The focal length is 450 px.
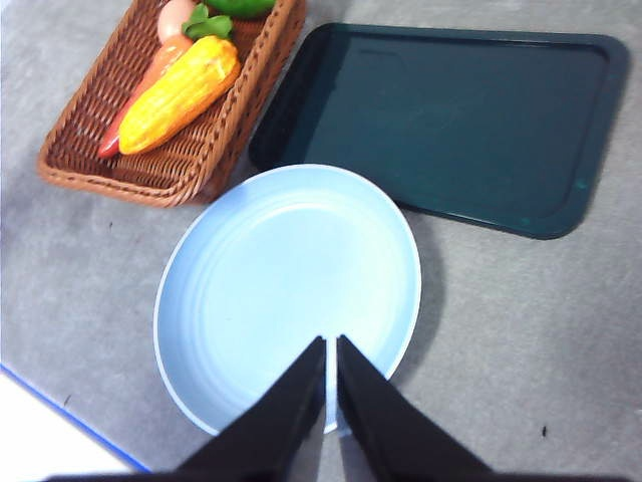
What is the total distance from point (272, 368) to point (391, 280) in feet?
0.34

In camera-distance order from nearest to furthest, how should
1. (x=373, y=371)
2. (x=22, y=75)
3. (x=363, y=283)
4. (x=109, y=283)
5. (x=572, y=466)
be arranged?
(x=373, y=371) < (x=572, y=466) < (x=363, y=283) < (x=109, y=283) < (x=22, y=75)

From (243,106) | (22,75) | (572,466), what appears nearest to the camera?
(572,466)

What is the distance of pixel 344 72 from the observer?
0.40 meters

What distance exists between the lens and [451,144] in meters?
0.33

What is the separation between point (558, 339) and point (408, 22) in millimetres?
293

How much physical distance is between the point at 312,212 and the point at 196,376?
0.15 metres

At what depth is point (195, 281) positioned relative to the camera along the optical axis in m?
0.35

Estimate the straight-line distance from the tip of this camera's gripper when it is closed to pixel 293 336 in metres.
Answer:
0.20

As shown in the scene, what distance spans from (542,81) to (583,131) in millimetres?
51

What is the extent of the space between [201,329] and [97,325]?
0.357ft

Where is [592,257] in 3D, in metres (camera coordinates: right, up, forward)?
(0.158, -0.011, 0.273)

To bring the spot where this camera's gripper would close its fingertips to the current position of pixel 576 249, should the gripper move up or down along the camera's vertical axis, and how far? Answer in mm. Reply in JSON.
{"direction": "up", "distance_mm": 24}

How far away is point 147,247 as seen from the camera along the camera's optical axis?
1.326ft

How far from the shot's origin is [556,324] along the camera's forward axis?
0.868ft

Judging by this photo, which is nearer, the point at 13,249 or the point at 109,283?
the point at 109,283

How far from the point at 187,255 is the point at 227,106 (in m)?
0.12

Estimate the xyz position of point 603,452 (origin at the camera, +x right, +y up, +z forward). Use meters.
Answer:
(0.141, -0.110, 0.233)

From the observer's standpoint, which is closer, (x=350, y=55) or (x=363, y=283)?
(x=363, y=283)

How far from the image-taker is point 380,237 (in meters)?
0.33

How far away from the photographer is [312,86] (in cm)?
40.8

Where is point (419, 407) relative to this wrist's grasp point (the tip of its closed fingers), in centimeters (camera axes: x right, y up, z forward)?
(5.4, -7.1, 15.0)

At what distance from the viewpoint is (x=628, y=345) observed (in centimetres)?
24.8

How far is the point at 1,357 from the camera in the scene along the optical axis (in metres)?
0.41

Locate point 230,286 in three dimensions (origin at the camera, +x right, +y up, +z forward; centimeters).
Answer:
(-7.8, -3.7, 35.5)

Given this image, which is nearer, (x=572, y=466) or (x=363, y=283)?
(x=572, y=466)

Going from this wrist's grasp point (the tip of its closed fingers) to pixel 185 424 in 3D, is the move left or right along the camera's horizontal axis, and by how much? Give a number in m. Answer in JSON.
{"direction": "left", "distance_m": 0.103}
